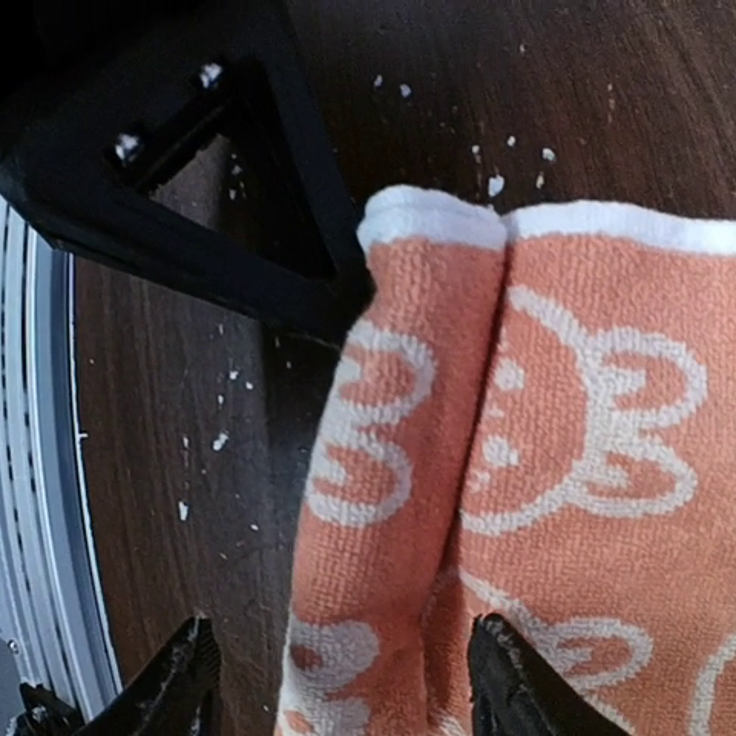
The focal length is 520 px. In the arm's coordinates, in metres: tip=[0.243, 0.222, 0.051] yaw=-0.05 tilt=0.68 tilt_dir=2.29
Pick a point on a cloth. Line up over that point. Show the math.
Cloth: at (568, 443)
Going straight down, the gripper lands at: (345, 641)
Gap right in the image: about 0.038 m
Gap up in the image: about 0.038 m
Image right, in the arm's axes = (cos(yaw), sin(yaw)) = (cos(-0.05), sin(-0.05)) = (0.999, -0.050)
Image up, in the arm's axes = (-sin(yaw), cos(yaw)) = (0.050, 0.999)
Move = gap right * image right + gap up * image up = 0.038 * (0.999, -0.050) + 0.038 * (0.050, 0.999) = (0.040, 0.036) m
Goal = tip + move = (0.243, 0.222) + (0.040, 0.036) = (0.283, 0.258) m
Distance to move = sqrt(0.040^2 + 0.036^2) = 0.054 m
Already lined up (within 0.02 m)? 0.054 >= 0.02, so no
